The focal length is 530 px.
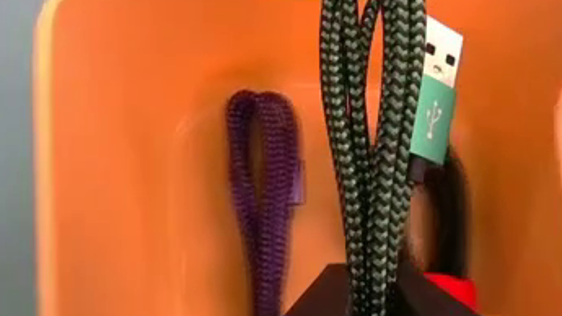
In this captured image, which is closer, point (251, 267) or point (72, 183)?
point (72, 183)

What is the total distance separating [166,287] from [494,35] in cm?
14.0

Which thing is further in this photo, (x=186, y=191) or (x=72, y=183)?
(x=186, y=191)

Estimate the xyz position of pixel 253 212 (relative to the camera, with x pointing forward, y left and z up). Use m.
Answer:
(0.194, 0.010, -0.020)

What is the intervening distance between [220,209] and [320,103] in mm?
57

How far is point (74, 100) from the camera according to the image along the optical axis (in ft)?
0.453

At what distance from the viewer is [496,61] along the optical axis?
0.576ft

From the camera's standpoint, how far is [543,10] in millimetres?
152

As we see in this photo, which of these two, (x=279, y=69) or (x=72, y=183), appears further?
(x=279, y=69)

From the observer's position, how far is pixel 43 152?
12.2 centimetres

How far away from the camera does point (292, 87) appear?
0.681ft

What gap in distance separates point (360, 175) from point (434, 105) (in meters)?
0.025

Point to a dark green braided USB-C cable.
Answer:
(372, 109)

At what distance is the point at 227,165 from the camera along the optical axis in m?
0.201

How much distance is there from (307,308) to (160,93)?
0.408ft

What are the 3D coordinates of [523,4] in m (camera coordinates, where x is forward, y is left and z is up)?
(0.155, -0.072, 0.046)

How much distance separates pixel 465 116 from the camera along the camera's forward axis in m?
0.200

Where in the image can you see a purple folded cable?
(267, 199)

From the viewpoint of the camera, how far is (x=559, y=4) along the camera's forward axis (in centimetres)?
14.8
